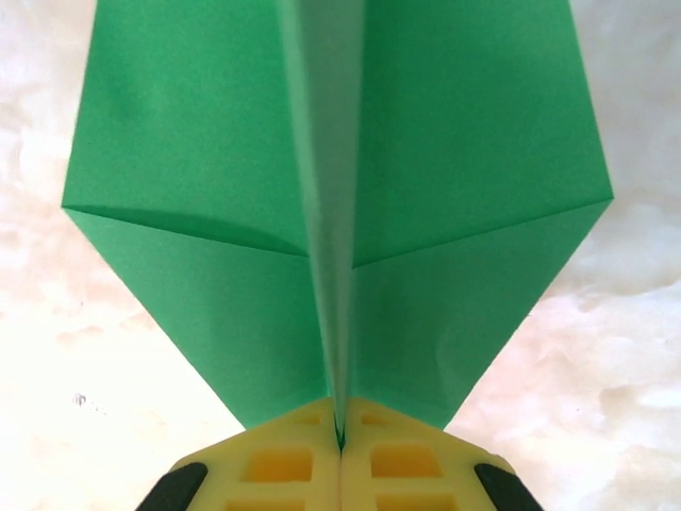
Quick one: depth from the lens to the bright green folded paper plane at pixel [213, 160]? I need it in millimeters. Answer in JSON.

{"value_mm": 123}

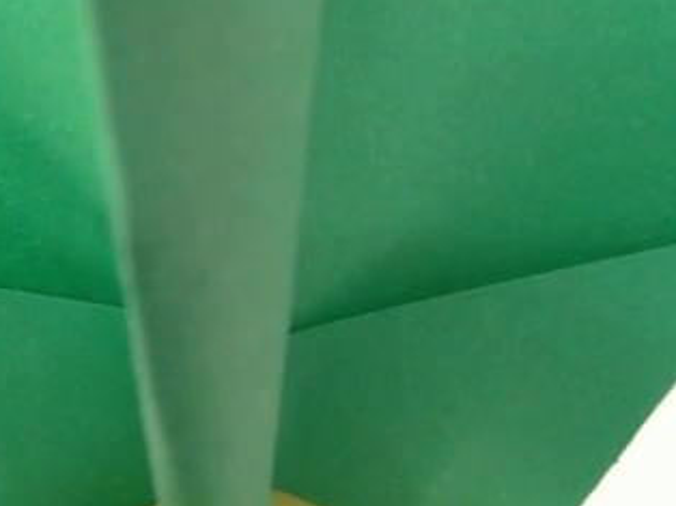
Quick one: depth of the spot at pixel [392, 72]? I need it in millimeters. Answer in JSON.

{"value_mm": 85}

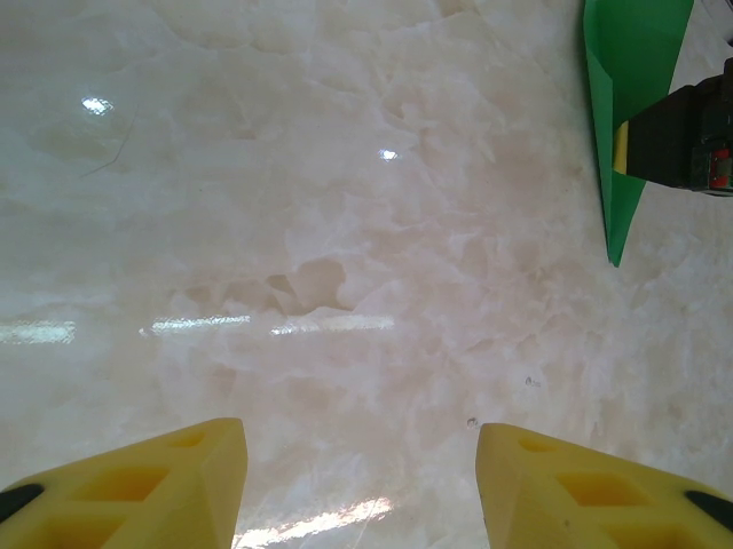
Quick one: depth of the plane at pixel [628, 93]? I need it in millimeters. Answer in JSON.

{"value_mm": 304}

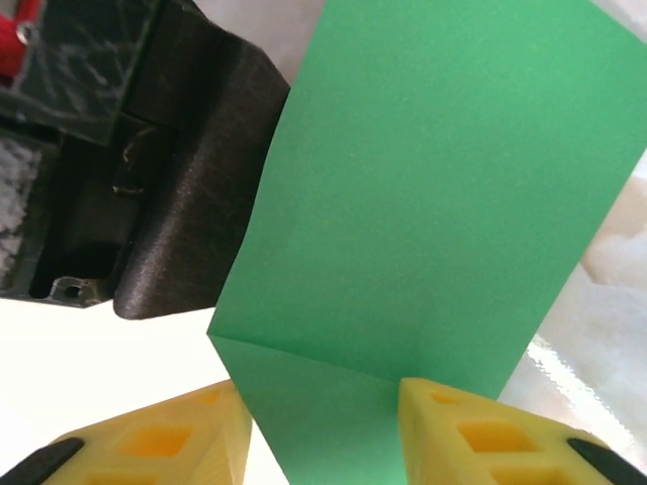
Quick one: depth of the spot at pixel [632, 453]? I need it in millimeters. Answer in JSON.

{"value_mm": 114}

